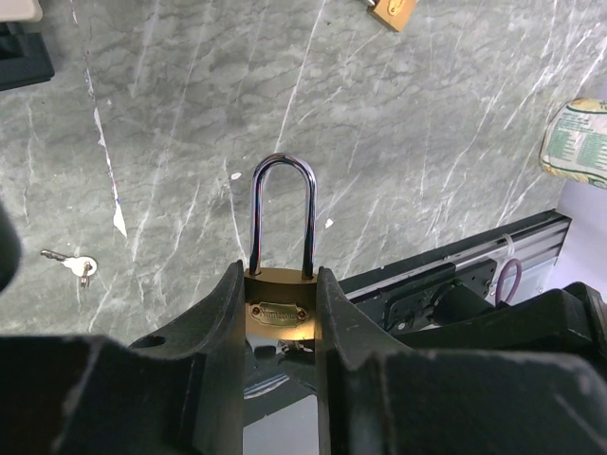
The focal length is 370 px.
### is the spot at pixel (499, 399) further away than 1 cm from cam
yes

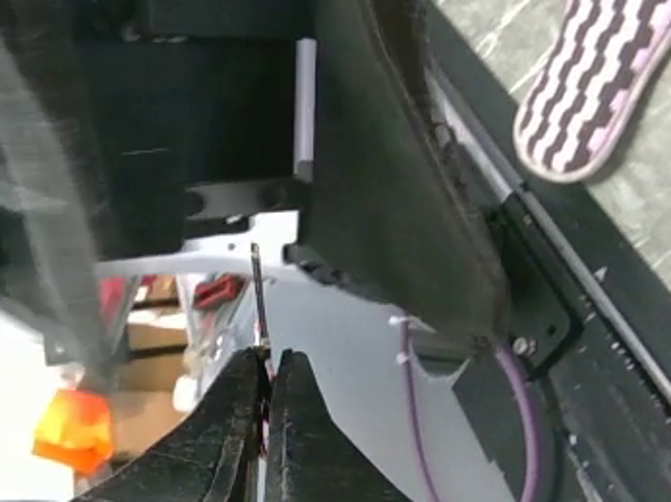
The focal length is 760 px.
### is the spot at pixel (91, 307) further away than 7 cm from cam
yes

